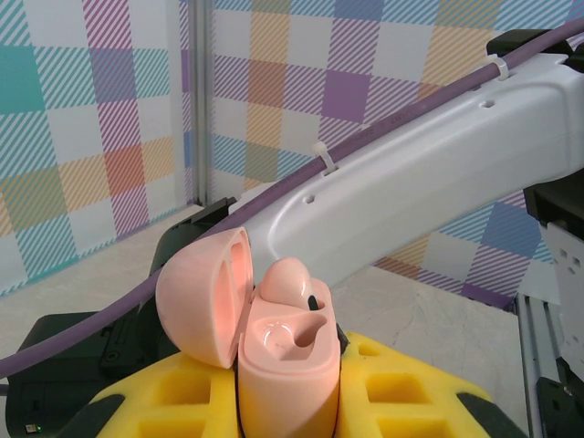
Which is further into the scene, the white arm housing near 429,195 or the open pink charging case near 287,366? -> The white arm housing sits farther back.
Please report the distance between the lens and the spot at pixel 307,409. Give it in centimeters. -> Depth: 6.2 cm.
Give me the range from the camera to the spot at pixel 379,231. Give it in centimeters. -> Around 17.5 cm.
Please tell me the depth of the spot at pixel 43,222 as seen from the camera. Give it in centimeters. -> 58.8 cm, roughly.
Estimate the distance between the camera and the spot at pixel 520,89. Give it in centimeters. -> Roughly 16.0 cm from the viewpoint.
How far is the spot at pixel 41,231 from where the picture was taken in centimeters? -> Maybe 58.9 cm.
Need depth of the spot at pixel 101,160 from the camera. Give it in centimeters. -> The depth is 65.8 cm.
